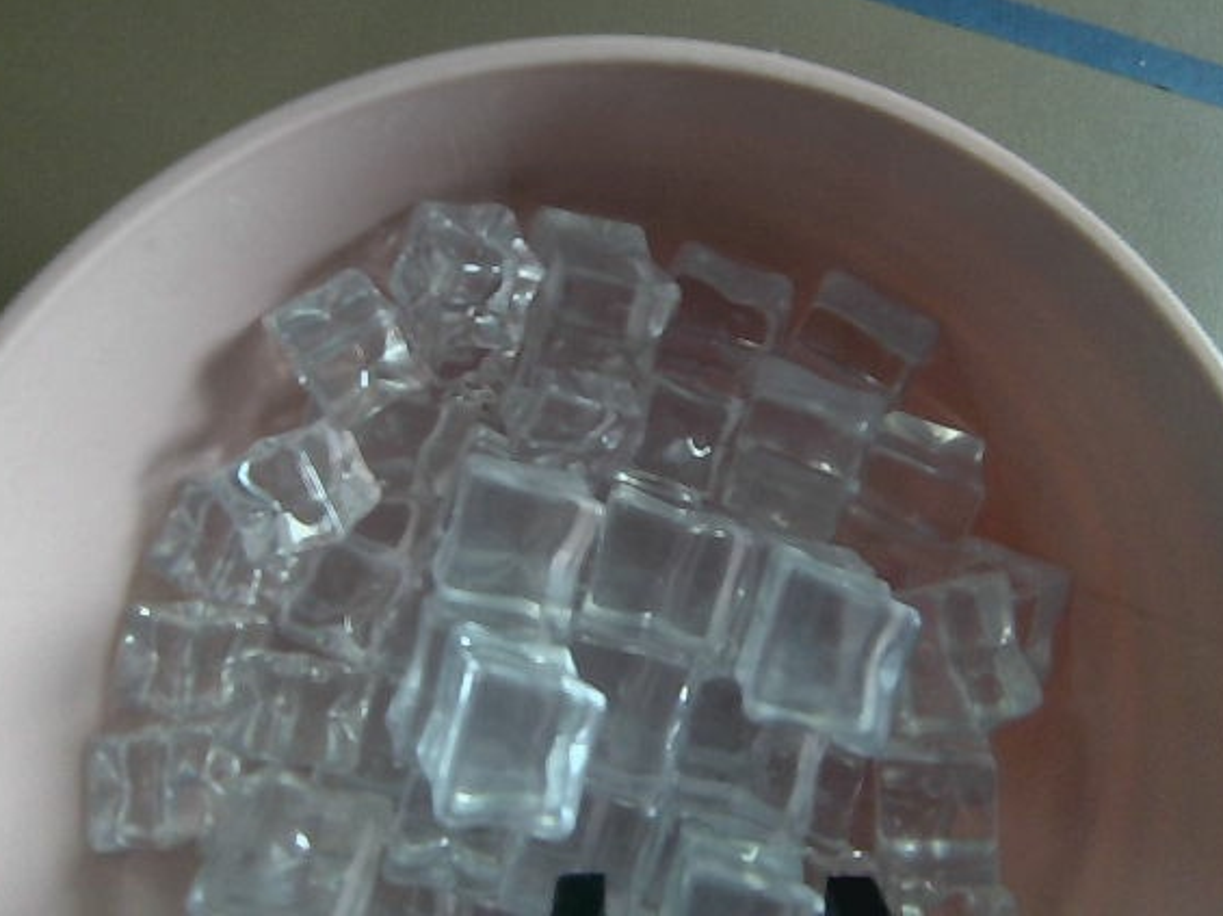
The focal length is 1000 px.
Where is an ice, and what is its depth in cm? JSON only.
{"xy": [159, 776], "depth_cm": 16.6}
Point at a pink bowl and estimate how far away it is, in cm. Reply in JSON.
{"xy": [1163, 774], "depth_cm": 16.7}
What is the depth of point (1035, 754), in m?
0.19
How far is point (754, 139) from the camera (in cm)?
14.9
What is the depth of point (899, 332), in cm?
18.0
